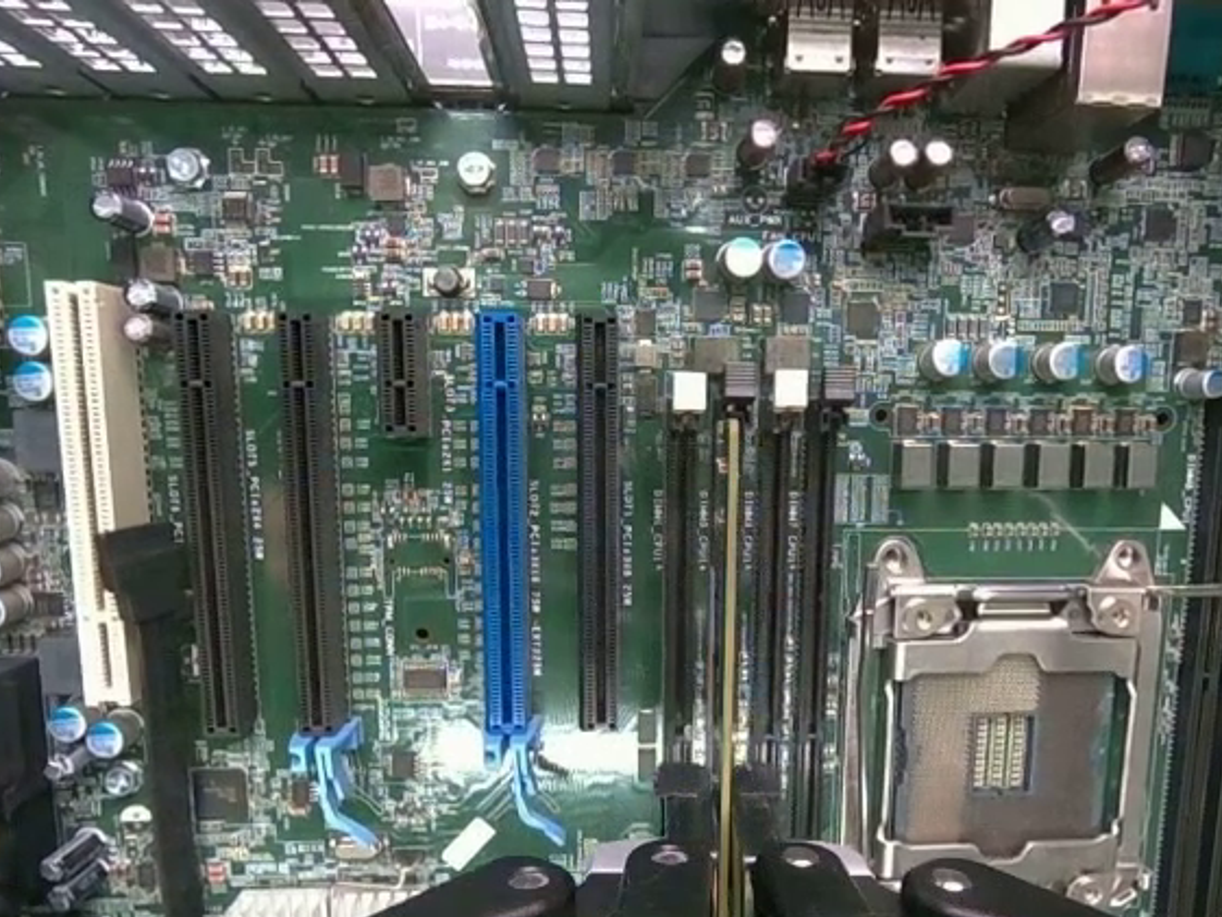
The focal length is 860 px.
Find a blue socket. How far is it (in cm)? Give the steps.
Position in the image: (499, 523)
Endpoints: (498, 309), (508, 738)
Size in pixels = √((508 − 498)² + (738 − 309)²) = 429 px
Physical size ≈ 9.3 cm
Distance from the camera = focal length × physical size ÷ size in pixels = 860 × 9.3 ÷ 429 = 18.6 cm
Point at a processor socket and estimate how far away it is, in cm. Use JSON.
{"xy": [1011, 719], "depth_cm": 20.7}
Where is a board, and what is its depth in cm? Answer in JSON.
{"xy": [406, 218], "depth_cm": 18.2}
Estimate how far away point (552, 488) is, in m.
0.192
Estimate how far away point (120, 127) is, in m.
0.175
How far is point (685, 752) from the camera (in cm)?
20.1
